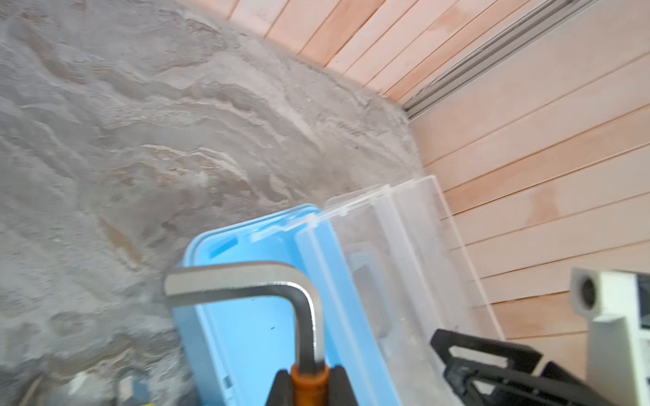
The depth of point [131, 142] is 28 cm.
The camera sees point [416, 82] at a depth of 73 cm.
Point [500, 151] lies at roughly 67 cm from the camera.
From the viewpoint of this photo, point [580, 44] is 59 cm away.
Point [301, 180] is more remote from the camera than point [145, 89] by 11 cm.
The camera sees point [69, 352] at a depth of 21 cm.
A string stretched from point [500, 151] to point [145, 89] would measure 65 cm.
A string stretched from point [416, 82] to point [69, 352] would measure 74 cm.
